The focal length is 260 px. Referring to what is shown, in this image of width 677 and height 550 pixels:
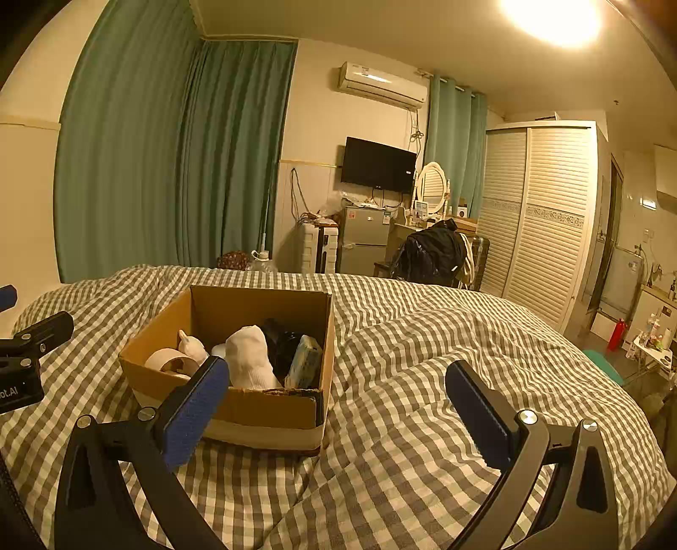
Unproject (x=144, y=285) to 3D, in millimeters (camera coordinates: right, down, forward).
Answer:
(-386, 3, 416)

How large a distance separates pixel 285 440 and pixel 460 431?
16.5 cm

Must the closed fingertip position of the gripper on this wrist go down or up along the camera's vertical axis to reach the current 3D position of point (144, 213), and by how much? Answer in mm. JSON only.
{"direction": "up", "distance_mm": 497}

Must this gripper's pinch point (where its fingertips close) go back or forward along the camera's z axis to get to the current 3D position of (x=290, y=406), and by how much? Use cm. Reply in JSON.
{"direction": "forward", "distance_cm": 6.4}

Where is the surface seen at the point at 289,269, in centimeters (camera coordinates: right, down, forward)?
(-45.2, -13.5, 241.4)

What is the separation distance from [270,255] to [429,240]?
145.6 cm

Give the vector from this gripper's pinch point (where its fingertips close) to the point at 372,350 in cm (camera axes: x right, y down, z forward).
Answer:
(5.2, 6.3, 24.9)

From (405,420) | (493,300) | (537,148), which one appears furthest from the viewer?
(537,148)

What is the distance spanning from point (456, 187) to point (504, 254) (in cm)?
90.0

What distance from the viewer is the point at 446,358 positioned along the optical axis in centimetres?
34.8

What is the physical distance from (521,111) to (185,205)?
158.92 inches

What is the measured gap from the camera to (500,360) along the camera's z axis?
0.379 m

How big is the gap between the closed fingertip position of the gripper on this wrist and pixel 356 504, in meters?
0.118

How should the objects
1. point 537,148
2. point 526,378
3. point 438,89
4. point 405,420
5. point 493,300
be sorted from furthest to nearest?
point 438,89
point 537,148
point 493,300
point 526,378
point 405,420

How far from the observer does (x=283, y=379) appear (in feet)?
1.047

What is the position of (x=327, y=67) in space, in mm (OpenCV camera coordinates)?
(-96, -2089, 1877)

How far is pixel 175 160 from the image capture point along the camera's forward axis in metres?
1.763

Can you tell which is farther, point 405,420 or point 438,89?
point 438,89

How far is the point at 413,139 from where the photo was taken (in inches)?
91.14

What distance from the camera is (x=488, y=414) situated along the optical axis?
0.069 meters

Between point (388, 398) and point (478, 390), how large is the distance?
8.03 inches

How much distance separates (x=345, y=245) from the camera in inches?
81.74

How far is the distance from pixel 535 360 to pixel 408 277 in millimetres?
1164

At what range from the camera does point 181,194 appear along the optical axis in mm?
1888

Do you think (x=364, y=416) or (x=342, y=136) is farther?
(x=342, y=136)

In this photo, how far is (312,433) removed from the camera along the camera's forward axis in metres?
0.211

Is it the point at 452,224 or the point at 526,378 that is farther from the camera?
the point at 452,224
